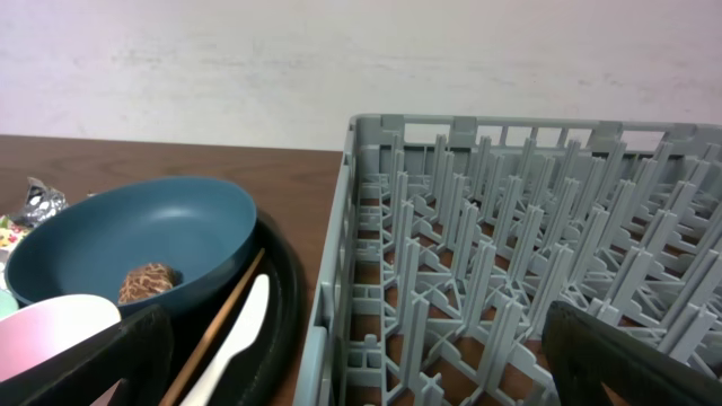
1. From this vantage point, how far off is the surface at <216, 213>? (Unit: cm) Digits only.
40.7
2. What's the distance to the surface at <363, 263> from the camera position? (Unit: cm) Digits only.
36.4
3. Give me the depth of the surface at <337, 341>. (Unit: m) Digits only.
0.223
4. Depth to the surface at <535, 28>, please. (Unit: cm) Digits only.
50.9
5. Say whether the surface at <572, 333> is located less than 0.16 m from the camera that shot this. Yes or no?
yes
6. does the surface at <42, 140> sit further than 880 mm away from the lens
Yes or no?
no
